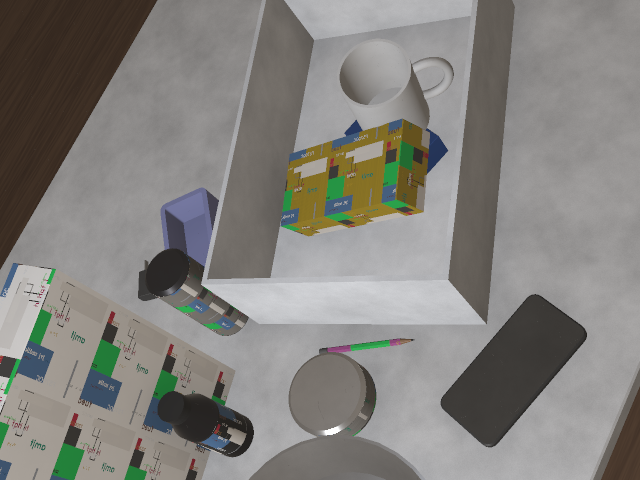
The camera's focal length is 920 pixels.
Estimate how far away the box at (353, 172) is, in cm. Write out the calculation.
Physical size ~ 9.4 cm
Opposite edges: (346, 136), (364, 224)
Size in the image = sqrt((364 - 346)**2 + (224 - 136)**2) = 90 px
Depth = focal length * physical size / size in the image = 920 * 9.4 / 90 = 96.1 cm
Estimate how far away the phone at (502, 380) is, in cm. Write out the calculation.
Physical size ~ 14.2 cm
Opposite edges: (463, 427), (561, 312)
Size in the image = sqrt((561 - 463)**2 + (427 - 312)**2) = 151 px
Depth = focal length * physical size / size in the image = 920 * 14.2 / 151 = 86.5 cm
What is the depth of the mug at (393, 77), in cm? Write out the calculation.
Physical size ~ 8.0 cm
Opposite edges: (377, 126), (403, 49)
Size in the image = sqrt((403 - 377)**2 + (126 - 49)**2) = 81 px
Depth = focal length * physical size / size in the image = 920 * 8.0 / 81 = 90.9 cm
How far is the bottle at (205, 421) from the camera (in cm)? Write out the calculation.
Physical size ~ 4.4 cm
Opposite edges: (195, 442), (215, 401)
Size in the image = sqrt((215 - 195)**2 + (442 - 401)**2) = 46 px
Depth = focal length * physical size / size in the image = 920 * 4.4 / 46 = 88.0 cm
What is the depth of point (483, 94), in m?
0.92
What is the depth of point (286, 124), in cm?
108.1
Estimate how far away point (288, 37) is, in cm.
109.4
